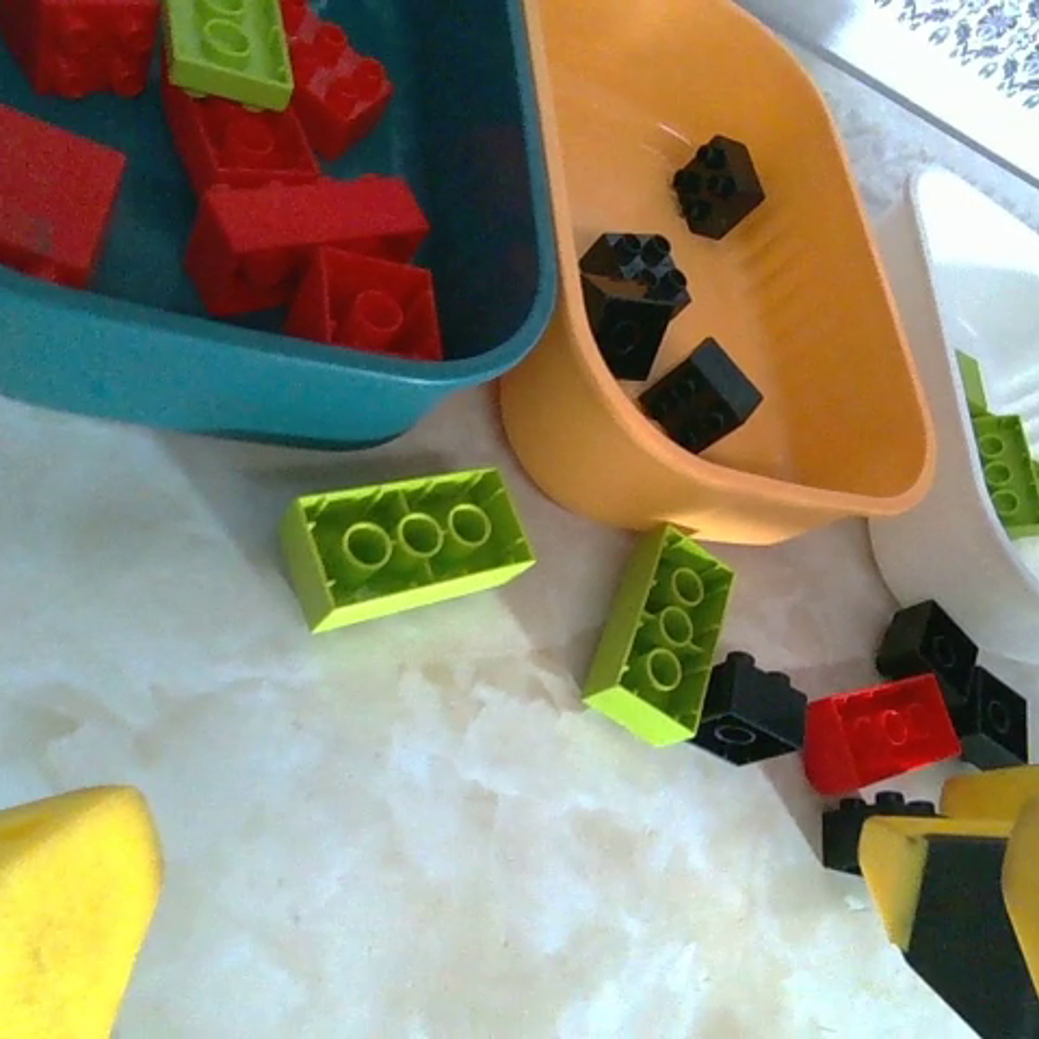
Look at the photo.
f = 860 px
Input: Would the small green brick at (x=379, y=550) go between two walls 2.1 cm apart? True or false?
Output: false
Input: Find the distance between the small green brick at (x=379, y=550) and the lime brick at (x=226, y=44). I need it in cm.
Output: 15.4 cm
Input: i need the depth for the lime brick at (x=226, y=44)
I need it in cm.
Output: 24.3 cm
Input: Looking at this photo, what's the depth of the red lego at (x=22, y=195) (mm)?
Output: 195 mm
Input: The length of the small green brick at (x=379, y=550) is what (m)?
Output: 0.066 m
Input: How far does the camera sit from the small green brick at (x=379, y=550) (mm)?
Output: 229 mm
